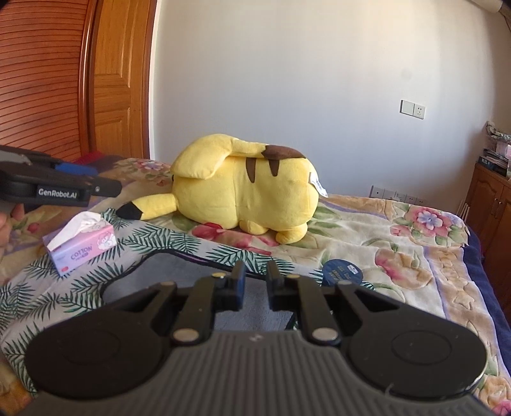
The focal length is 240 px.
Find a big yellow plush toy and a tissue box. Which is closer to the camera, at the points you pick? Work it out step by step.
Big yellow plush toy: pixel (229, 182), depth ≈ 54.7 cm
Tissue box: pixel (96, 239), depth ≈ 38.1 cm
Comparison: 38.1 < 54.7
Closer: tissue box
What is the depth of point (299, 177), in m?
0.51
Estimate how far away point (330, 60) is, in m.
1.16
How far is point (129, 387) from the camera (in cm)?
3.4
